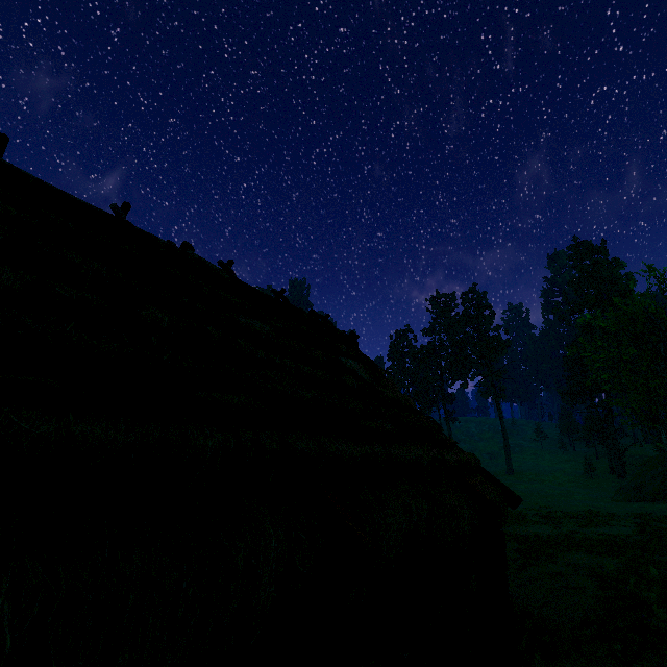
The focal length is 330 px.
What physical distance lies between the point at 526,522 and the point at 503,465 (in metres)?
56.0

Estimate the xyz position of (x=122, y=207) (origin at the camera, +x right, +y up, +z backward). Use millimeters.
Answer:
(-3851, 2292, -6086)

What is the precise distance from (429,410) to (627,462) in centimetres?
3722

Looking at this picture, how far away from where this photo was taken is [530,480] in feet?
175

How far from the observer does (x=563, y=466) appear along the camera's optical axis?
63.2 meters

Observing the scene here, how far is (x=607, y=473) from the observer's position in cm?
5728

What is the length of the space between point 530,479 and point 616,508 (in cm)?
2507

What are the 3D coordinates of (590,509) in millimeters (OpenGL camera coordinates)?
(23482, -16052, -30484)

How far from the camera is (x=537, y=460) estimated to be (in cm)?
7094

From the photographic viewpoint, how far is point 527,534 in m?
18.0

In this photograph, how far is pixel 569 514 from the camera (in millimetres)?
25953

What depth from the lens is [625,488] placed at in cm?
3553

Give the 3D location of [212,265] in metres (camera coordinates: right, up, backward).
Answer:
(-2.55, 1.43, -7.00)

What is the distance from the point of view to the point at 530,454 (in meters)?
75.4

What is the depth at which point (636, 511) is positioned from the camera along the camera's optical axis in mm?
28375
